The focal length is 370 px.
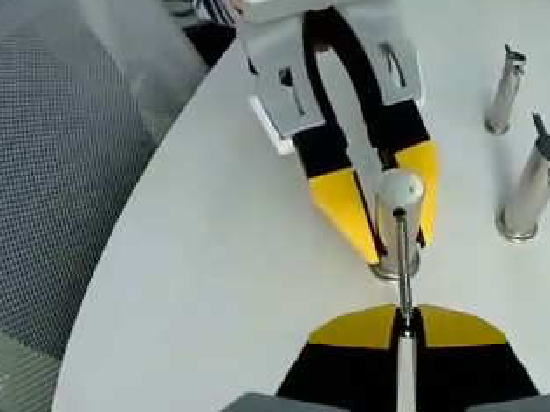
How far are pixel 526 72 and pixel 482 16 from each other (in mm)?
126

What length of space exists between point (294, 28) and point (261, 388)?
0.173 m

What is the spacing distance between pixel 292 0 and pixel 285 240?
4.94 inches

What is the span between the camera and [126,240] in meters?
0.229

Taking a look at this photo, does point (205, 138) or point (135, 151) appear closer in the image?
point (205, 138)

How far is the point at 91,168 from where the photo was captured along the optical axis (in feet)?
0.933

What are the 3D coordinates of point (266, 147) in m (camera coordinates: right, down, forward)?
(-0.006, -0.040, 0.257)

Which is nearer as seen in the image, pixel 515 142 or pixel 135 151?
pixel 515 142

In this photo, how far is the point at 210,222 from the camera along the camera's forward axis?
0.741 ft

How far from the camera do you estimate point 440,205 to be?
0.661 ft

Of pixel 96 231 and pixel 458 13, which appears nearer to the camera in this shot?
pixel 96 231

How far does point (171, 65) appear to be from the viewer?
0.356 m

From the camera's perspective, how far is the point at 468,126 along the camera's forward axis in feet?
0.771

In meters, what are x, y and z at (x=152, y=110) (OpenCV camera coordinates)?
(-0.122, -0.084, 0.336)

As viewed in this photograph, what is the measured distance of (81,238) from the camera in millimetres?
266

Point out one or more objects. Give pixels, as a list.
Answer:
- cotter pin (400, 271)

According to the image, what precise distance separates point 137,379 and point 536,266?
0.224 m

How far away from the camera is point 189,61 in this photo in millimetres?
372
